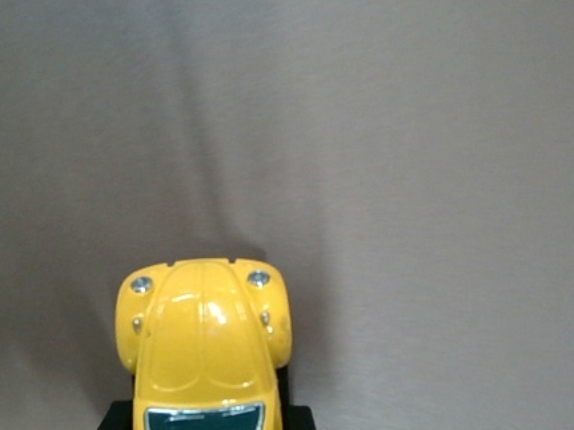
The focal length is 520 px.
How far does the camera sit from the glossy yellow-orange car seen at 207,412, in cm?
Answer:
about 11.6 centimeters
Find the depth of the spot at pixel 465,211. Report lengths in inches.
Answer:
about 6.2 inches
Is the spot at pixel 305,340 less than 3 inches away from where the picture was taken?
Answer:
no
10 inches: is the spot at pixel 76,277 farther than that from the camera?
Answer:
no
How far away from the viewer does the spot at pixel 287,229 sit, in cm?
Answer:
about 15.1 centimeters
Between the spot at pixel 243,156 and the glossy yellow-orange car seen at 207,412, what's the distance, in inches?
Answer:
about 2.8 inches
